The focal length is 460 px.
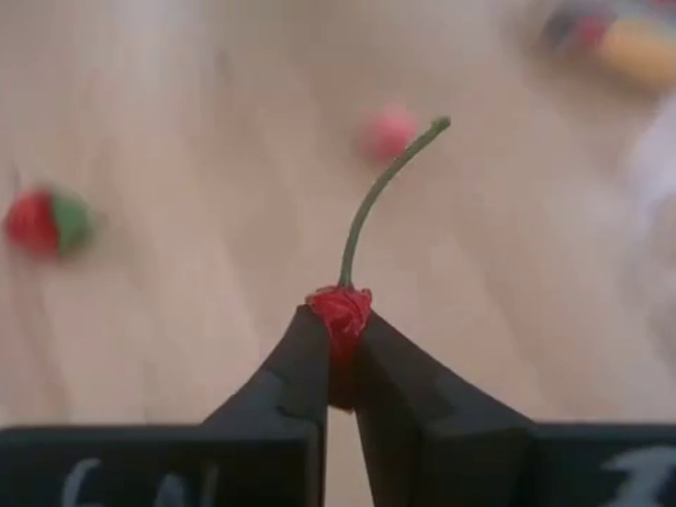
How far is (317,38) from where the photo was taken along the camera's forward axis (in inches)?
13.90

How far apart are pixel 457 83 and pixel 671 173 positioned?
0.190 metres

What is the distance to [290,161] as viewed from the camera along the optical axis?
0.972 feet

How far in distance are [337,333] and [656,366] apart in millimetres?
295

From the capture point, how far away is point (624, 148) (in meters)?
0.389

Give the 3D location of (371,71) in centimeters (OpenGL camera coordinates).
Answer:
(2.5, 14.1, -35.3)

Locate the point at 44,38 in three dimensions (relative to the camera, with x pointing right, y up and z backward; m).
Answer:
(-0.196, 0.144, -0.286)

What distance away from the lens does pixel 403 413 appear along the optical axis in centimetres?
6.6

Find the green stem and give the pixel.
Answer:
[357,228]

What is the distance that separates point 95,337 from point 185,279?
0.053 metres

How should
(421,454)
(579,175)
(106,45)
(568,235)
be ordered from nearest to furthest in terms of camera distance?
(421,454) < (106,45) < (568,235) < (579,175)

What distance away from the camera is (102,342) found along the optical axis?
218 mm

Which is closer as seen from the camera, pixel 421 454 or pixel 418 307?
pixel 421 454

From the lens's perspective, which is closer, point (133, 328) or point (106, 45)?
point (133, 328)

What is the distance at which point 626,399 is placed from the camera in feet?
0.934

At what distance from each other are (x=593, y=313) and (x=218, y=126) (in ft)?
0.893

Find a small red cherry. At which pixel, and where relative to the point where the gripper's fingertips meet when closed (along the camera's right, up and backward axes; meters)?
(340, 309), offset (-0.002, 0.006, 0.014)

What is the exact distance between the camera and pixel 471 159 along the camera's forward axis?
0.339 m

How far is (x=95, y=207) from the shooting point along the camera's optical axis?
0.246 metres
